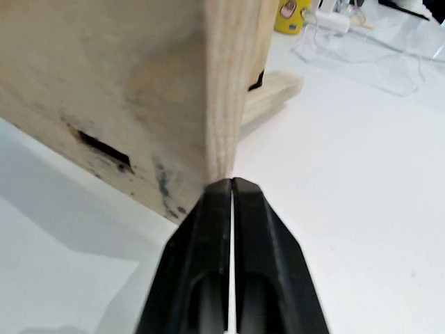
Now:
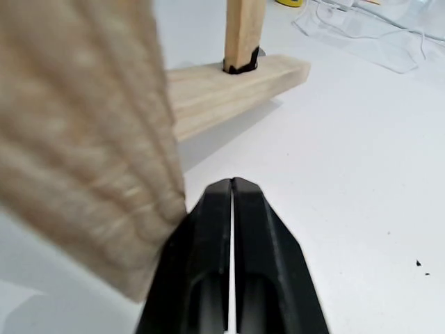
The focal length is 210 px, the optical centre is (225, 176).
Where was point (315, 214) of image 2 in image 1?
[327, 249]
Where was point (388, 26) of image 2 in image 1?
[384, 49]
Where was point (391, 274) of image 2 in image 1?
[411, 316]
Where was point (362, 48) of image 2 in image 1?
[361, 72]
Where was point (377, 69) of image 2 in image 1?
[378, 92]
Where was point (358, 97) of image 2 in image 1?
[361, 121]
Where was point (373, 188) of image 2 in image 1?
[385, 218]
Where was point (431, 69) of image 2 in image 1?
[431, 91]
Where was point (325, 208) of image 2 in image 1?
[337, 242]
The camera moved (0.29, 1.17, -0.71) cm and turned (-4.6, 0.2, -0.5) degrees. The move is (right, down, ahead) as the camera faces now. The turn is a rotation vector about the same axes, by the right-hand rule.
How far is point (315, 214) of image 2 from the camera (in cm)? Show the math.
Same point in image 1: (327, 249)
Lens distortion: small
With the camera's turn undone = (327, 249) rotated by (4.6, -0.2, 0.5) degrees = (323, 231)
Disparity in y = 231 - 214 = 17 px
Pixels from centre = 231 - 176 = 55 px
Depth = (focal length · move down - pixels from centre · move ahead) / disparity = (210 · 1.17 - 55 · (-0.71)) / 17 = (245.7 - (-39.05)) / 17 = 284.75 / 17 = 16.8 cm
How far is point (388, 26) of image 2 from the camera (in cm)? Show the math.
Same point in image 1: (384, 49)
Lens distortion: small
With the camera's turn undone = (384, 49) rotated by (4.6, -0.2, 0.5) degrees = (393, 27)
Disparity in x = 393 - 388 = 5 px, too small to triangulate
Depth ≈ 47.6 cm
